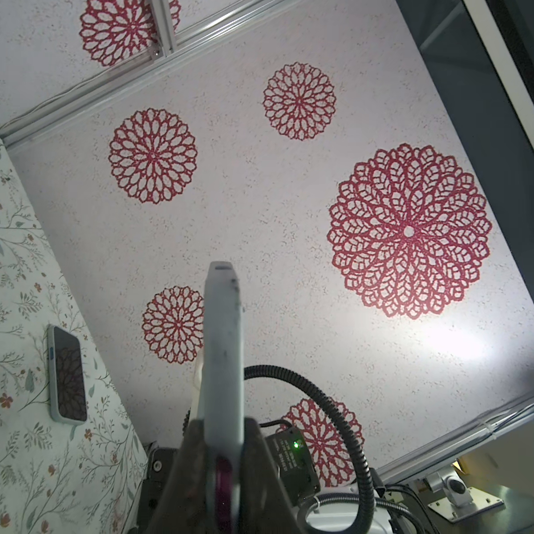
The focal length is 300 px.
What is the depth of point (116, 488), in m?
0.482
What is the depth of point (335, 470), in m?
0.695
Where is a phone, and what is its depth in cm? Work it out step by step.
Pixel: (68, 405)
Opposite edges: (64, 330), (69, 423)
Apparent size = sqrt((69 - 64)^2 + (423 - 330)^2) = 93 px
Actual size ≈ 14.3 cm
Distance = focal length * actual size / apparent size = 300 * 14.3 / 93 = 46.1 cm
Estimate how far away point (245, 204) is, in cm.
69.9
